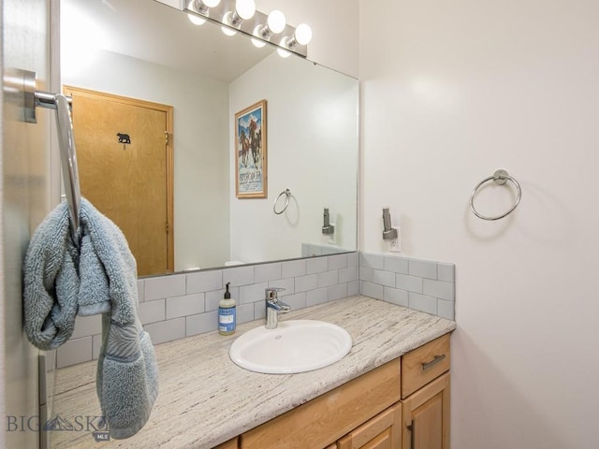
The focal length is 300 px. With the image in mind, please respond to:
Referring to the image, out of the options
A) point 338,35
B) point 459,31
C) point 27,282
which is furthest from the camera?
point 338,35

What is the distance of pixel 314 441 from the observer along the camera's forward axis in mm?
793

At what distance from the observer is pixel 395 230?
1.44m

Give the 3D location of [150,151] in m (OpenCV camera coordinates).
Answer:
(-0.52, -0.26, 1.04)

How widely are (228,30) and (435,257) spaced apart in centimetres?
128

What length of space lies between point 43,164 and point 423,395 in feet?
4.37

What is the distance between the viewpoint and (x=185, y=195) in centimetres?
113

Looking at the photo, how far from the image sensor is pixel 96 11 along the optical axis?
0.92 m

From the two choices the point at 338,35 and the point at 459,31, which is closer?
the point at 459,31

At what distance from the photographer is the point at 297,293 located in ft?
4.54

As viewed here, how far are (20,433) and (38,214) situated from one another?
31 centimetres

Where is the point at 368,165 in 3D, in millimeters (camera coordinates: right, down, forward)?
(364, -315, 1577)

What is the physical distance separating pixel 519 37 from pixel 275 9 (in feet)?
3.12

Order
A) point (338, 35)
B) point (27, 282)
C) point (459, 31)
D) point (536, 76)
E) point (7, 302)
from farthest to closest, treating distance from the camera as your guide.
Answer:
point (338, 35), point (459, 31), point (536, 76), point (27, 282), point (7, 302)

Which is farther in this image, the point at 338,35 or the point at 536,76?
the point at 338,35

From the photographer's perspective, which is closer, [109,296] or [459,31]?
[109,296]

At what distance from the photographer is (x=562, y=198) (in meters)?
0.98

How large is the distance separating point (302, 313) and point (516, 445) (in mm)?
914

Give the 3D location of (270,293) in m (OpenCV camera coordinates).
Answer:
(-0.11, 0.27, 1.18)

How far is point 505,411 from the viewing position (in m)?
1.12

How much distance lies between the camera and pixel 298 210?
148 cm

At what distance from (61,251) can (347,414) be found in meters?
0.85

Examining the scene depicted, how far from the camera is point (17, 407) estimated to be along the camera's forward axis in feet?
0.94
